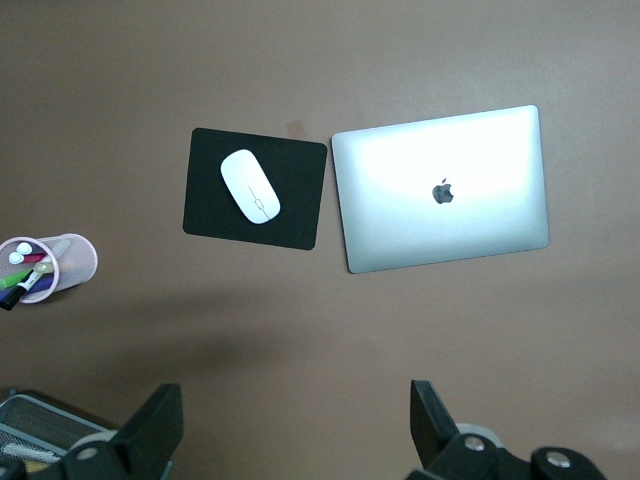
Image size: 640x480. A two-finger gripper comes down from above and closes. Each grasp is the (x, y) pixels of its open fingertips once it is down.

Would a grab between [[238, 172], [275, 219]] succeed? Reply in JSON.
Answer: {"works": false, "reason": "finger_hits_object"}

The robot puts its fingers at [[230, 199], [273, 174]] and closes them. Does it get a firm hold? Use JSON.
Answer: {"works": true}

